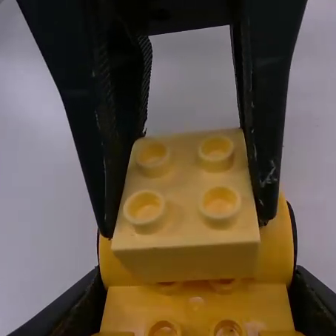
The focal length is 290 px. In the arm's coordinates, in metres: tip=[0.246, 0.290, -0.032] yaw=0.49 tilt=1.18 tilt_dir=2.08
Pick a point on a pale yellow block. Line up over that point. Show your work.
Pale yellow block: pixel (187, 208)
Where the gripper would land: (198, 284)
Gap right in the picture ≈ -0.001 m
Gap up in the picture ≈ 0.003 m
Picture right, in the arm's axes = (cos(yaw), sin(yaw)) = (cos(0.49), sin(0.49)) = (0.882, 0.471)
Picture up, in the arm's axes = (-sin(yaw), cos(yaw)) = (-0.471, 0.882)
Move = gap right × picture right + gap up × picture up = -0.001 × (0.882, 0.471) + 0.003 × (-0.471, 0.882) = (-0.002, 0.002) m
New position = tip + move = (0.246, 0.290) + (-0.002, 0.002) = (0.244, 0.292) m
Distance to move = √((-0.002)² + 0.002²) = 0.003 m
Lined up to begin with (within 0.02 m)? 0.003 < 0.02, so yes
